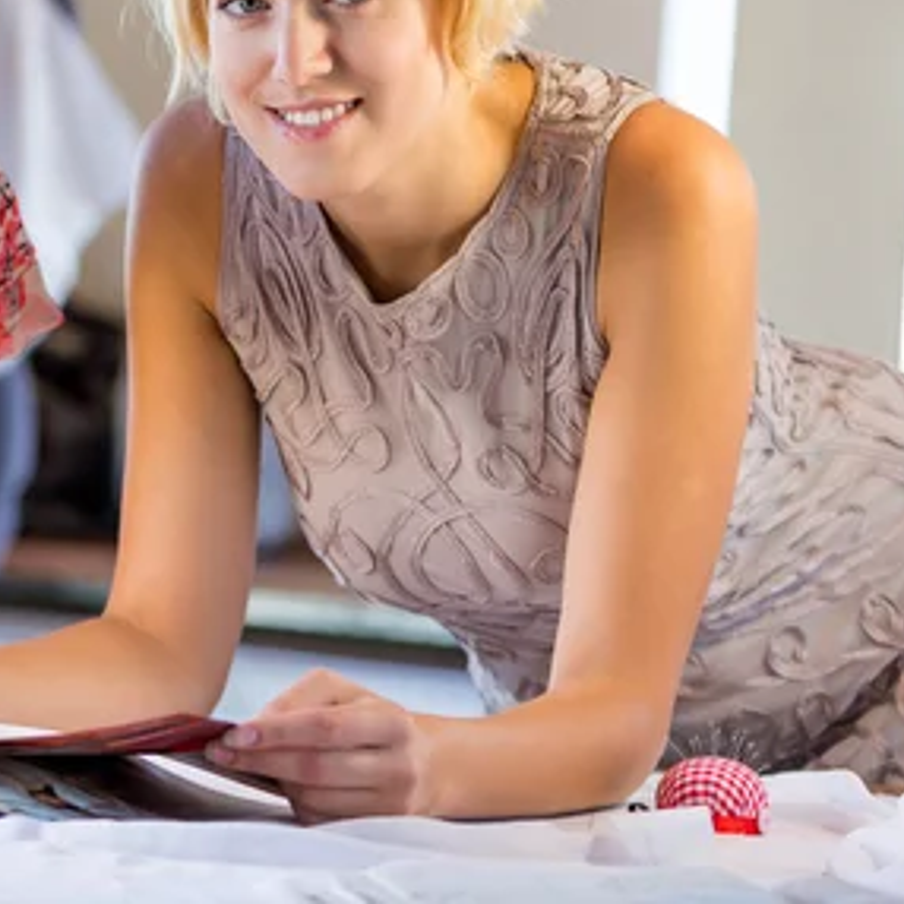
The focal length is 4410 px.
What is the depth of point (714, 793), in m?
2.153
